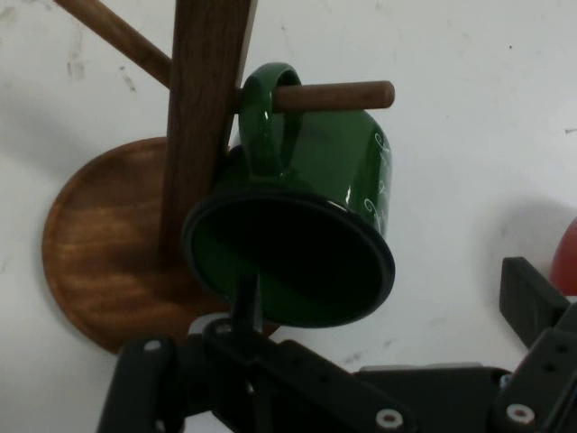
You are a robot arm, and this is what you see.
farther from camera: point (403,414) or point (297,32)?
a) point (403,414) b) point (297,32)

b)

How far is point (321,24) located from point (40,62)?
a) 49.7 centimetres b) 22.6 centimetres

b)

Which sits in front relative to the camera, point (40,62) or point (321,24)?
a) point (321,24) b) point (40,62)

b)

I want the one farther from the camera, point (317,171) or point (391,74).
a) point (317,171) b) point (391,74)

b)

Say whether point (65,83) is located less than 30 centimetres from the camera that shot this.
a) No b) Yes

a)

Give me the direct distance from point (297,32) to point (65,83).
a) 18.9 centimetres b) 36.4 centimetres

a)

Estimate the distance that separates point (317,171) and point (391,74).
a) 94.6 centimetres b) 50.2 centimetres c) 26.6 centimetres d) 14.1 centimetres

c)

